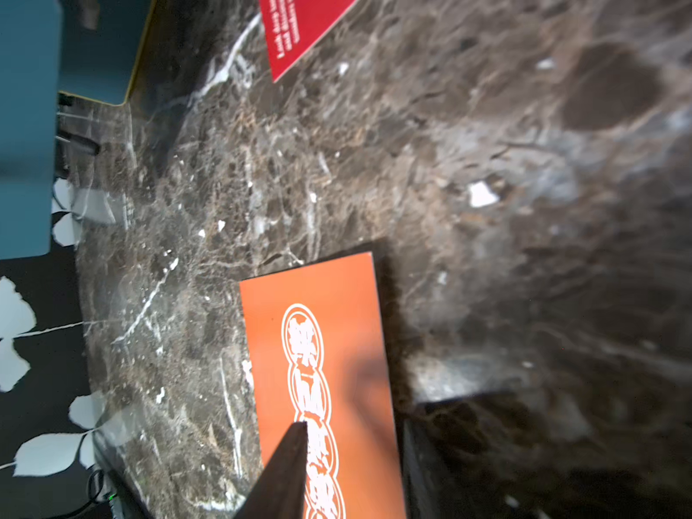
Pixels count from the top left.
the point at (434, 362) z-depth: 3.5 inches
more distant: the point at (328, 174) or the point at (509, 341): the point at (328, 174)
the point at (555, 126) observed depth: 2.6 inches
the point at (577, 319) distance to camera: 2.5 inches
